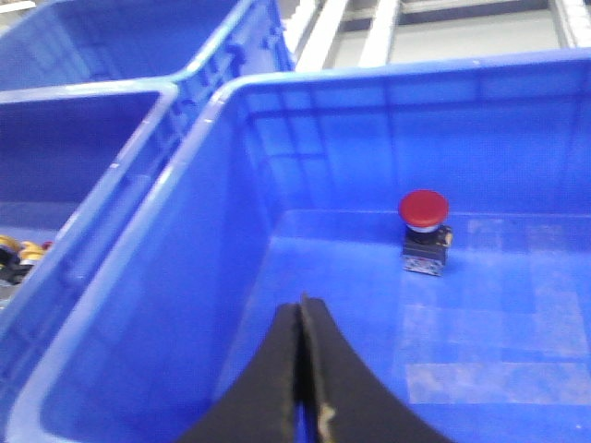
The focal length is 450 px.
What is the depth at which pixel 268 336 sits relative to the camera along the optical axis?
3.73 inches

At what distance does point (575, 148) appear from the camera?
0.35 metres

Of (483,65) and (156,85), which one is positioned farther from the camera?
(156,85)

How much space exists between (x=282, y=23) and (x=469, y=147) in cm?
37.0

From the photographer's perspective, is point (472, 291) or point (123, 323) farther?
point (472, 291)

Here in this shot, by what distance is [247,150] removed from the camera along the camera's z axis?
1.341 ft

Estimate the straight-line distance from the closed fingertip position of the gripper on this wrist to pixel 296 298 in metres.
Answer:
0.29

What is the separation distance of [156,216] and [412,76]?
21.0 cm

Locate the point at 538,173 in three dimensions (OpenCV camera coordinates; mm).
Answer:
(194, -31, 370)

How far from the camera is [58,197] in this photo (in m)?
0.58

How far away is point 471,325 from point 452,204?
116 millimetres

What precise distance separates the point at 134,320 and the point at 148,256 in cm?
3.9

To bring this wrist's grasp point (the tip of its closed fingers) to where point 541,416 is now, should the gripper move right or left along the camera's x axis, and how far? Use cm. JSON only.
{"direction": "right", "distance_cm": 15.7}

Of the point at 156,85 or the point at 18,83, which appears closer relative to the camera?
the point at 156,85

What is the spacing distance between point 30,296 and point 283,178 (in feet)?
0.81

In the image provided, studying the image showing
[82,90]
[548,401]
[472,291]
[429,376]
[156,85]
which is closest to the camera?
[548,401]

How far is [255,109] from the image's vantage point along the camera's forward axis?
0.40m

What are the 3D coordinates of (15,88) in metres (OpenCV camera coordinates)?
(-0.430, -0.187, 0.691)

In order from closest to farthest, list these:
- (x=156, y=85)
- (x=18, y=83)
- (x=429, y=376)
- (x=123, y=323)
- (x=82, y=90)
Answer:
(x=123, y=323), (x=429, y=376), (x=156, y=85), (x=82, y=90), (x=18, y=83)

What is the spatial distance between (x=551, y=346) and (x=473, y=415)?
0.08 m

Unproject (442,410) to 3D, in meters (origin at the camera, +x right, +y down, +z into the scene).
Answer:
(0.099, 0.138, 0.316)

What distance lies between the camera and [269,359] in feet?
0.28

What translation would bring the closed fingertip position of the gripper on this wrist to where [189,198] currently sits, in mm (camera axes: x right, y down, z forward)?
(-79, -41, 207)

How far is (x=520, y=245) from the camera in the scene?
38.4 centimetres

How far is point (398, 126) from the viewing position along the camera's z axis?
0.37 meters

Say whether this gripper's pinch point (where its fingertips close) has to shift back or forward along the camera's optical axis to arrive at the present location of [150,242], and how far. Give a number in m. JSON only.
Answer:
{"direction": "forward", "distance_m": 0.166}

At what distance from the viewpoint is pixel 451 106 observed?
0.35 meters
